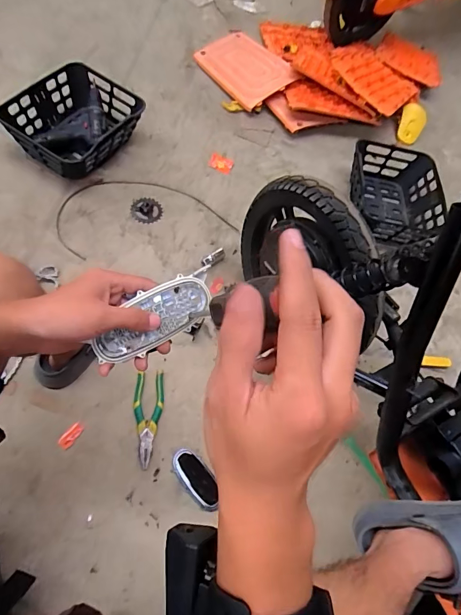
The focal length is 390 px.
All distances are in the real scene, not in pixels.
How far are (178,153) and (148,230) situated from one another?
0.301 m

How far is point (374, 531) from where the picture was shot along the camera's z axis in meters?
0.581

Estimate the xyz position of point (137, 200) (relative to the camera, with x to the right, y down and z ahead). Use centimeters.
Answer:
(-25.6, -29.1, 104.1)

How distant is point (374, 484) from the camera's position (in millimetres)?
835

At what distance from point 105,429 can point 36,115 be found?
866 mm

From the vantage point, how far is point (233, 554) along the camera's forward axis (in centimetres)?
20.2

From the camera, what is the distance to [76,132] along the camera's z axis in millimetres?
1049

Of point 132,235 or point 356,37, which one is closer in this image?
point 132,235

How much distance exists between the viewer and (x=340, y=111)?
50.72 inches

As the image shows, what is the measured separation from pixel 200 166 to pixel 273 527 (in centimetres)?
111.0

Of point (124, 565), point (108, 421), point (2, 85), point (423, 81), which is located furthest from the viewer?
point (423, 81)

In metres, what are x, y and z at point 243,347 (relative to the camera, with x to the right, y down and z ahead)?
(0.006, 0.020, 0.194)

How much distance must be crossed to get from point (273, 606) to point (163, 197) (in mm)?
1025

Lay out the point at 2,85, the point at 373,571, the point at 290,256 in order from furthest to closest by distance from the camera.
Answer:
1. the point at 2,85
2. the point at 373,571
3. the point at 290,256

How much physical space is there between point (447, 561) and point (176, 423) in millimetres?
506

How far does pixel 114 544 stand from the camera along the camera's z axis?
712mm

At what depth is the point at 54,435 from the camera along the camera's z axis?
770 millimetres

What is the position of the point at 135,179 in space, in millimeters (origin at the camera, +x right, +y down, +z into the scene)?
(-275, -367, 1098)

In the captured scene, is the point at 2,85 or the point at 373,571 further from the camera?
the point at 2,85

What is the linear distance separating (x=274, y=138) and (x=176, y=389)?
0.889 meters

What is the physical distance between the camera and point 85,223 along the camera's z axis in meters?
0.996

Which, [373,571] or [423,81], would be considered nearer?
[373,571]

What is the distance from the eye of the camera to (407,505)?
0.577 m
